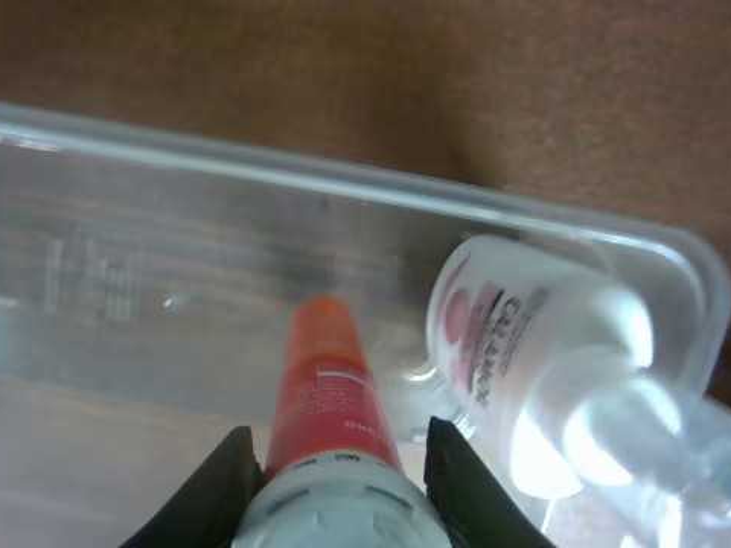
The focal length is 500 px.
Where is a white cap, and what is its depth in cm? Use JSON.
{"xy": [335, 504], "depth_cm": 6.8}
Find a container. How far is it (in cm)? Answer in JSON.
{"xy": [127, 245], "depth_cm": 22.0}
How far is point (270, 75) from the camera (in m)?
0.205
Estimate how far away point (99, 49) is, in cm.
20.4
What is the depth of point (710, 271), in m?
0.218
